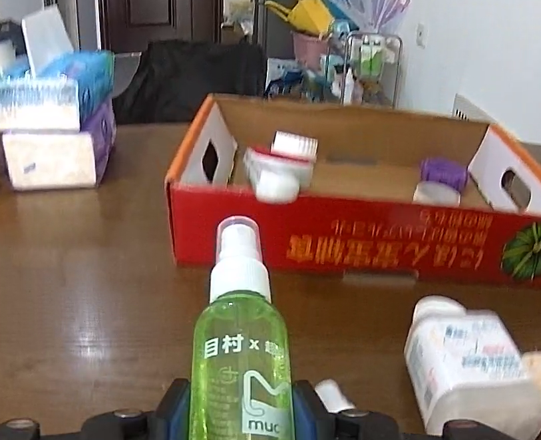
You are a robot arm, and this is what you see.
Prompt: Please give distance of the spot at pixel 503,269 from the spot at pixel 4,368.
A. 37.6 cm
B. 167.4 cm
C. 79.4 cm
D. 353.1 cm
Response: A

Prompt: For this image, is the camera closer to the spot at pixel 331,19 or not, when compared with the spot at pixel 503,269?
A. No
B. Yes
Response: A

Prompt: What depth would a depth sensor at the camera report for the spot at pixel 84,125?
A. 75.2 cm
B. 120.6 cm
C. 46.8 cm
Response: C

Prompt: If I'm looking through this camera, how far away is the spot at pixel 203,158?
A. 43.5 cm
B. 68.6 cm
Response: A

